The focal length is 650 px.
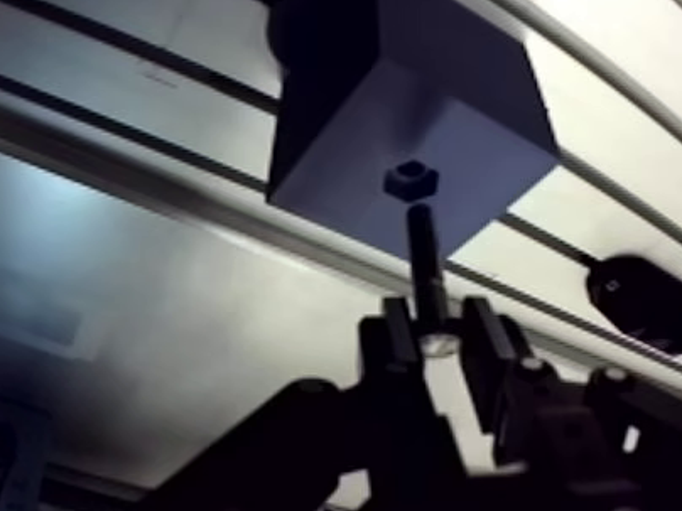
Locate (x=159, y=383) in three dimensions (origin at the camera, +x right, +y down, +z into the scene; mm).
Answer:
(-139, 98, 477)

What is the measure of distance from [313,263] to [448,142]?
0.17m

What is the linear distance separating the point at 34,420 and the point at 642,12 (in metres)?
0.56

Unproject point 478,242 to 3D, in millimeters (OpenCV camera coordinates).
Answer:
(76, -7, 354)

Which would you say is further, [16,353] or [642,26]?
[16,353]

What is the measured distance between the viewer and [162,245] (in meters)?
0.34

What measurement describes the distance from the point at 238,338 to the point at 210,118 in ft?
0.57

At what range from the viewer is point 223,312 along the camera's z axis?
39.6cm

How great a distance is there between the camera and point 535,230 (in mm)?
353

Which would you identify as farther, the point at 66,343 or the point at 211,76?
the point at 66,343

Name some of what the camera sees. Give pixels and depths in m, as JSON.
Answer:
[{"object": "block", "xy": [402, 85], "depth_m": 0.187}, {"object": "bolt", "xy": [422, 255], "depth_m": 0.187}, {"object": "low black lumpy bracket", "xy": [644, 297], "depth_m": 0.357}]

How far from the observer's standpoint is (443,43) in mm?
207

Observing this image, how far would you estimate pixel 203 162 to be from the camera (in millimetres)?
316

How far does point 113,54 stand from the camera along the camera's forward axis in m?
0.26

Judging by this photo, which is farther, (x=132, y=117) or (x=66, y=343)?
(x=66, y=343)

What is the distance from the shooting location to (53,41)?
9.89 inches

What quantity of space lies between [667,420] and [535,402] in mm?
28

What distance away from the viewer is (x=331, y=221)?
0.23m
